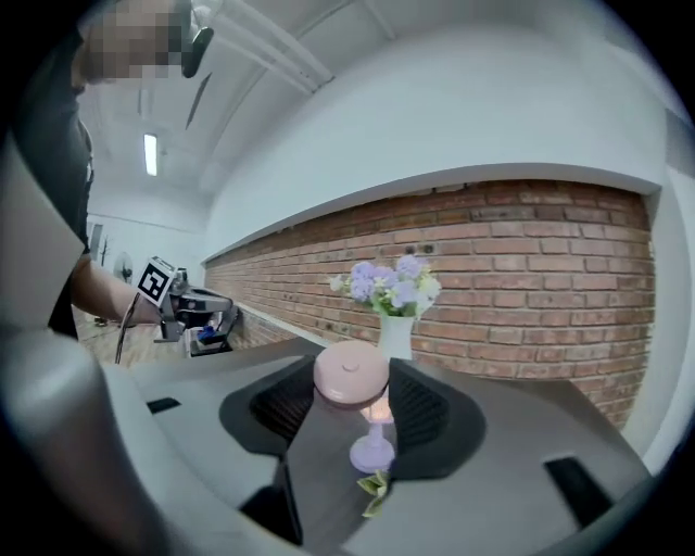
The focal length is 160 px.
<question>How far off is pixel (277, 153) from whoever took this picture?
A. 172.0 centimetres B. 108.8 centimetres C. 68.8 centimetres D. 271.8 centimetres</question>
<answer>B</answer>
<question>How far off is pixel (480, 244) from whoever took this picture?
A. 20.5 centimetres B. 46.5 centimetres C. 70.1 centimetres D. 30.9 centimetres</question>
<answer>B</answer>
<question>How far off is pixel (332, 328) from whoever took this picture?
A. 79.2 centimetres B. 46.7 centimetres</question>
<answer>A</answer>
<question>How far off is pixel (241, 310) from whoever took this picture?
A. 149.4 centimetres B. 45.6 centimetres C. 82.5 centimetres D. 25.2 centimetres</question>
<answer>A</answer>
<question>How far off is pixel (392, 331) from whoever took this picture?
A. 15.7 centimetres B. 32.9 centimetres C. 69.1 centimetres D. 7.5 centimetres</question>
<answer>B</answer>
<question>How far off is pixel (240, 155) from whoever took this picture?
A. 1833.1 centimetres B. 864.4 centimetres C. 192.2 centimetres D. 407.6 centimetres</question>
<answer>C</answer>
